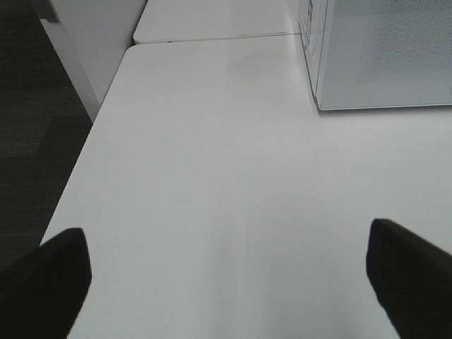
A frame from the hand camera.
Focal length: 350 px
Looking at the wrist camera feed, what's the up/down separation between the microwave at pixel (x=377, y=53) and the gripper's pointing line, in inches? -> Up: 1.3 inches.
How far must the arm move sideways so the gripper is aligned with the microwave, in inches? -> Right: 7.9 inches.
Does the TCP fall short of the microwave after 20 inches along its heading? Return a boolean. -> False
